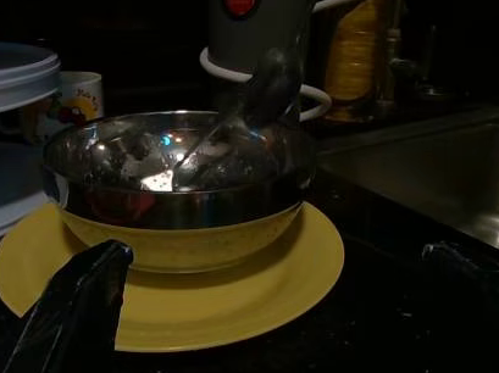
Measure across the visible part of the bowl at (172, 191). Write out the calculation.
Real size: about 14.3 cm
Edges: (46, 191), (304, 191)
Size in pixels = 304 - 46 = 258 px
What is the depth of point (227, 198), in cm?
24.8
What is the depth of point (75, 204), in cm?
25.7
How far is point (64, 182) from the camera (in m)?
0.26
